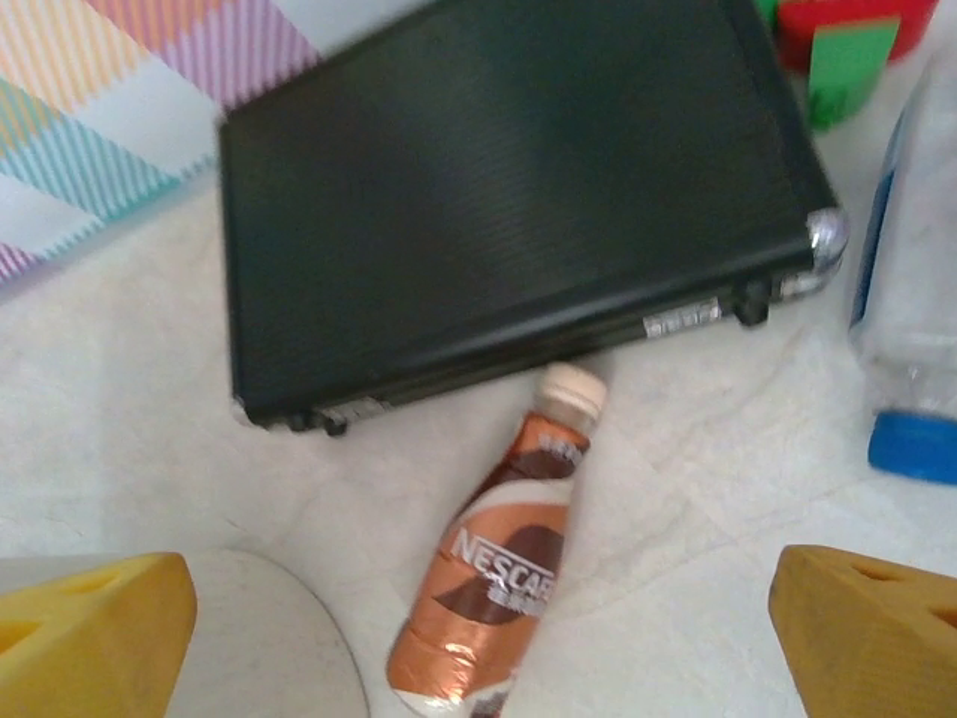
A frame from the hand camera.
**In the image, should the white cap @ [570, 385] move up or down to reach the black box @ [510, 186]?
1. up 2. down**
1. up

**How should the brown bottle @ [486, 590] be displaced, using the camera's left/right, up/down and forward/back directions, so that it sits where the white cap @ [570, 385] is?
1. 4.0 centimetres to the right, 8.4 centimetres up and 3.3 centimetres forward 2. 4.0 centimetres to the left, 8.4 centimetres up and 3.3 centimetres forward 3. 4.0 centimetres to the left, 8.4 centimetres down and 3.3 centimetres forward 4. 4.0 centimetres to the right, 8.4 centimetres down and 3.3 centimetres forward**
1. 4.0 centimetres to the right, 8.4 centimetres up and 3.3 centimetres forward

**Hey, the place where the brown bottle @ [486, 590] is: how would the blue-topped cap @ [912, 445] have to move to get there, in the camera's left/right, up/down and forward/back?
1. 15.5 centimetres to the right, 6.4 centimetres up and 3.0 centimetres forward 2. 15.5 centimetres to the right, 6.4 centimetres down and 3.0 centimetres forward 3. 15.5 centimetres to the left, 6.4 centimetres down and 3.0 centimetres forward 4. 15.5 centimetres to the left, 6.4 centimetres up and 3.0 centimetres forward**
3. 15.5 centimetres to the left, 6.4 centimetres down and 3.0 centimetres forward

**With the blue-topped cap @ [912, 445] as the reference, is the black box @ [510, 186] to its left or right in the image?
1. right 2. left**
2. left

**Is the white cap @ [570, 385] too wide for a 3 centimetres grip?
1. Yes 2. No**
2. No

